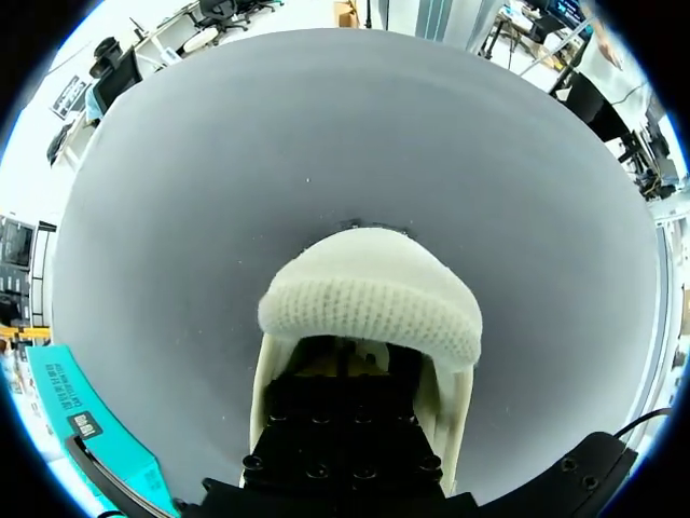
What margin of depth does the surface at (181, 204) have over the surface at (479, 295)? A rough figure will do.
27 mm
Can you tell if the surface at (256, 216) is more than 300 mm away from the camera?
Nope
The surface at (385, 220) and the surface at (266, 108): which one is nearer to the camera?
The surface at (385, 220)
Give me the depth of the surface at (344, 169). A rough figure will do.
161 mm
